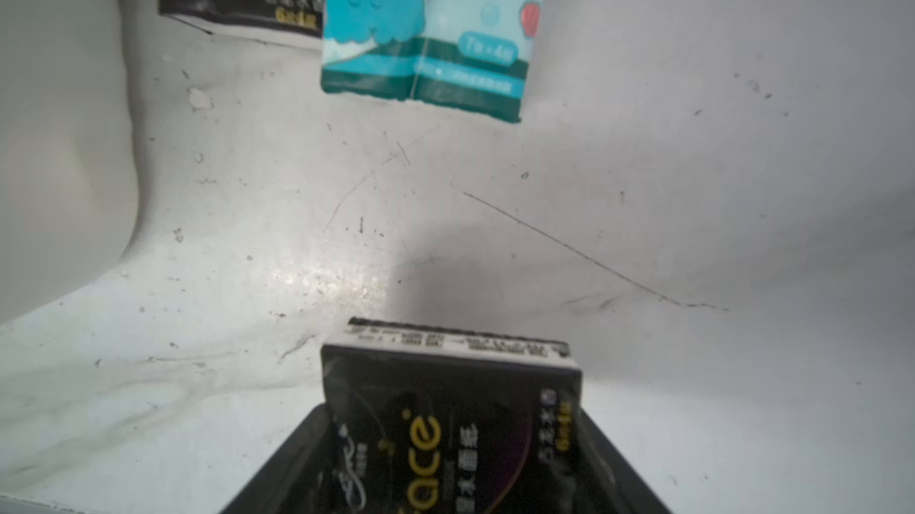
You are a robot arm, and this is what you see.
Prompt: up or down in the cam view to aim at the box at (455,409)
Reply in plain English.
Response: It's up.

Prompt: depth from camera for the box at (455,409)
Roughly is fine. Reply in plain English.
Response: Close to 3 in.

